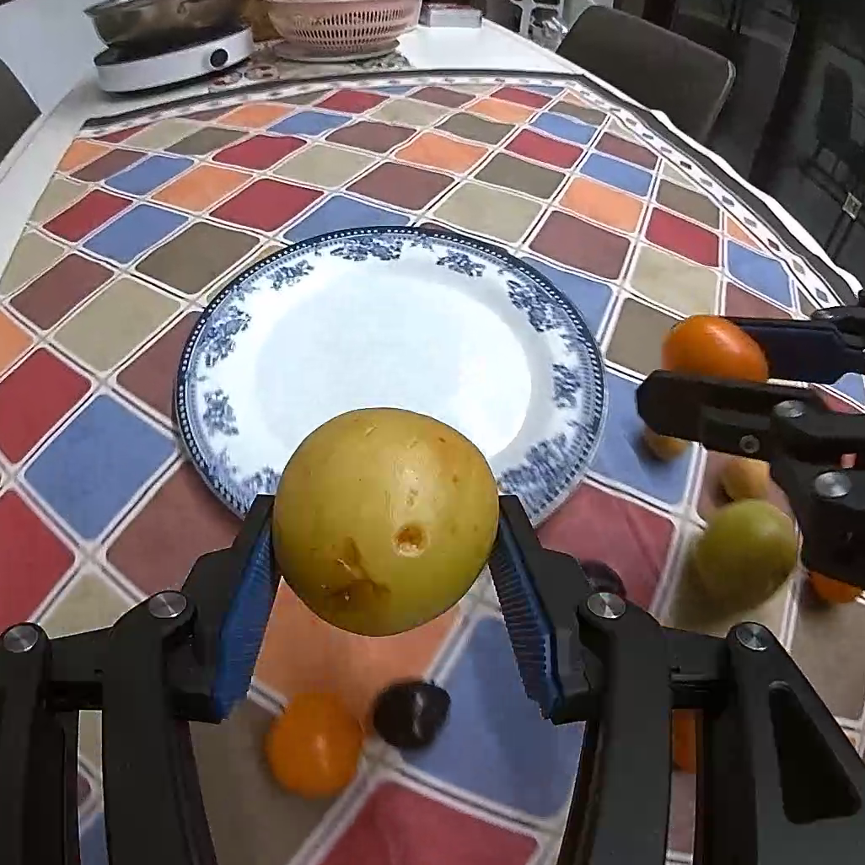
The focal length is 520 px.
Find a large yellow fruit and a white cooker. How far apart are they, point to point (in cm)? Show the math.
Large yellow fruit: pixel (385, 520), depth ≈ 8.7 cm
White cooker: pixel (177, 48), depth ≈ 55.9 cm
Offset in the image plane ≈ 54.7 cm
Depth offset = 55.9 - 8.7 = 47.2 cm
Total distance = sqrt(offset in the image plane^2 + depth offset^2) = sqrt(54.7^2 + 47.2^2) = 72.2 cm
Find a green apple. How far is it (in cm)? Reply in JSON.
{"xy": [746, 550], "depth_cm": 16.0}
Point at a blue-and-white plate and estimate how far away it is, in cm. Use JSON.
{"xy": [392, 360], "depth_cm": 27.2}
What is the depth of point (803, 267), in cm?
36.1
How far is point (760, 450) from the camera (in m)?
0.097
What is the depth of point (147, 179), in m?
0.420
